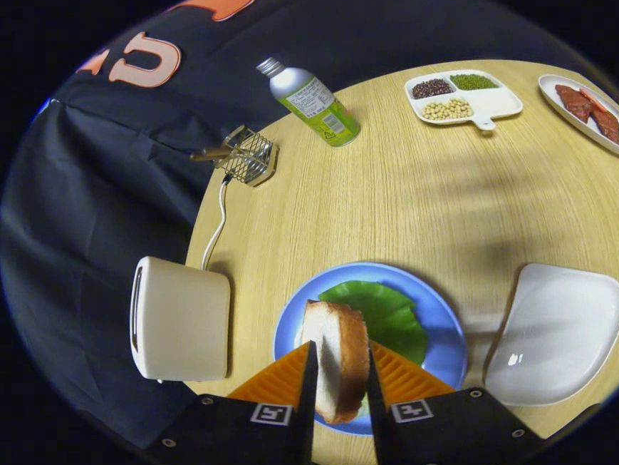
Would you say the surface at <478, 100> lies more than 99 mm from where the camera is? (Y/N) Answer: Y
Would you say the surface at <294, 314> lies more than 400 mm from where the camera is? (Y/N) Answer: N
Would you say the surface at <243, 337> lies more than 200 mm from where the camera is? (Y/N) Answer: Y
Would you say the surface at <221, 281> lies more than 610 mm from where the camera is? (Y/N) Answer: N
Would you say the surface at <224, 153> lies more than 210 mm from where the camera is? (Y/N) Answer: Y
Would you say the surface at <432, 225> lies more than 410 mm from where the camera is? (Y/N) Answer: N
